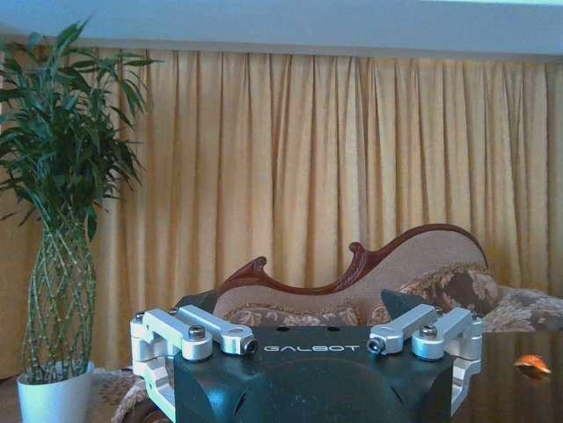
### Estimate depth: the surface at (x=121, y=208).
Approx. 2448 millimetres.

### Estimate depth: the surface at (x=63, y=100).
Approx. 2025 millimetres.

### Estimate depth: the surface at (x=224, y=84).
Approx. 2541 millimetres.

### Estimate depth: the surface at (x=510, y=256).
Approx. 2626 millimetres.

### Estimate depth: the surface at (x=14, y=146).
Approx. 1669 millimetres.

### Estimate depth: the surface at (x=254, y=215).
Approx. 2529 millimetres.

